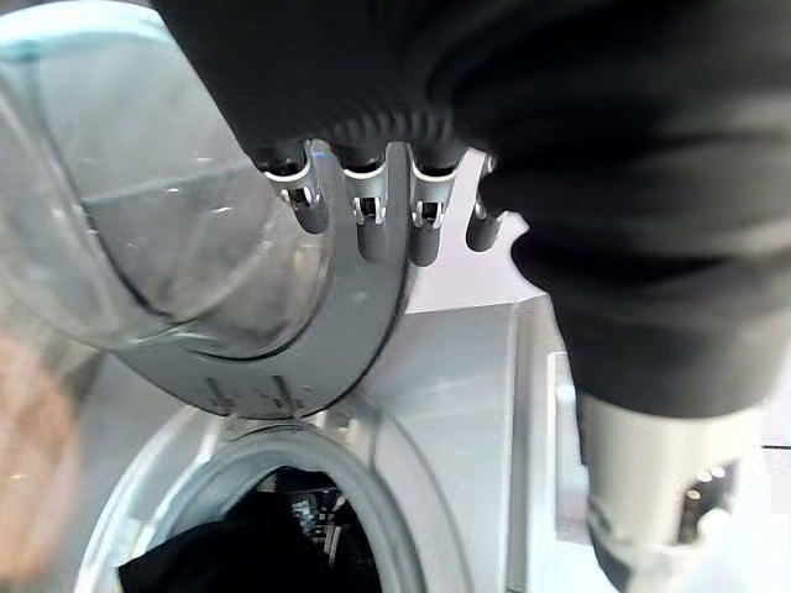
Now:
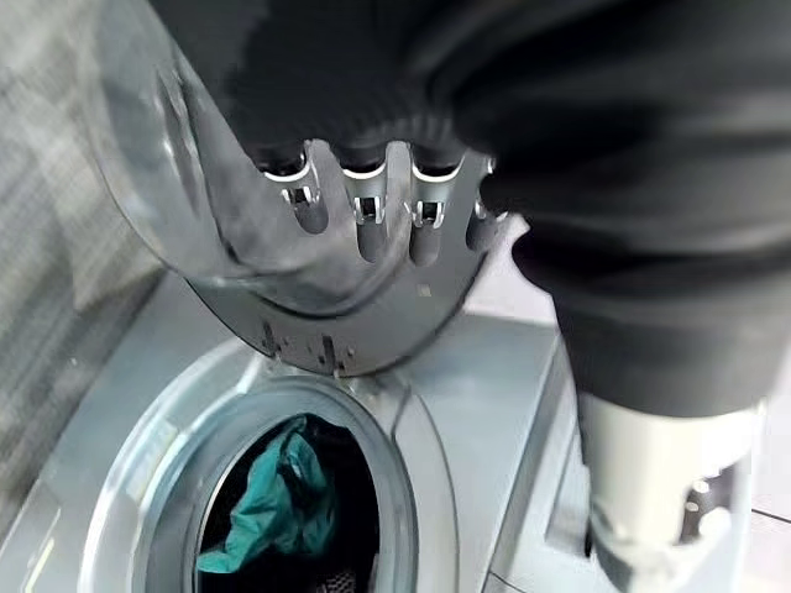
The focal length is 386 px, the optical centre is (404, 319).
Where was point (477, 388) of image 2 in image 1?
[448, 391]
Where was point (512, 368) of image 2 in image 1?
[478, 361]
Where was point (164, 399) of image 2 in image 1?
[121, 495]
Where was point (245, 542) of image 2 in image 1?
out of view
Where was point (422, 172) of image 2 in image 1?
on the gripper
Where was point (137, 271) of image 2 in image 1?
[73, 361]
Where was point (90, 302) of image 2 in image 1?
[25, 406]
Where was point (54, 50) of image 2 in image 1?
out of view
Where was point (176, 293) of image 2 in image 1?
[118, 375]
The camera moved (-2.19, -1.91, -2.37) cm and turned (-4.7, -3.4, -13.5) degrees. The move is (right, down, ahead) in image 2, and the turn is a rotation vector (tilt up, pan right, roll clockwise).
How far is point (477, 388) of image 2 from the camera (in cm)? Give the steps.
Same point in image 1: (448, 391)
Lens distortion: small
With the camera's turn undone = (448, 391) rotated by (4.7, 3.4, 13.5) degrees = (456, 370)
Disparity in x = 456 − 477 = -21 px
Pixels from centre = 456 − 404 = 52 px
Depth = (focal length × move right − pixels from centre × move ahead) ÷ disparity = (386 × (-2.19) − 52 × (-2.37)) ÷ (-21) = (-845.34 − (-123.24)) ÷ (-21) = -722.1 ÷ (-21) = 34.4 cm
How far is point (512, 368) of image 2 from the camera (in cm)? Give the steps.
Same point in image 1: (478, 361)
Lens distortion: small
With the camera's turn undone = (478, 361) rotated by (4.7, 3.4, 13.5) degrees = (493, 349)
Disparity in x = 493 − 512 = -19 px
Pixels from centre = 493 − 404 = 89 px
Depth = (focal length × move right − pixels from centre × move ahead) ÷ disparity = (386 × (-2.19) − 89 × (-2.37)) ÷ (-19) = (-845.34 − (-210.93)) ÷ (-19) = -634.41 ÷ (-19) = 33.4 cm
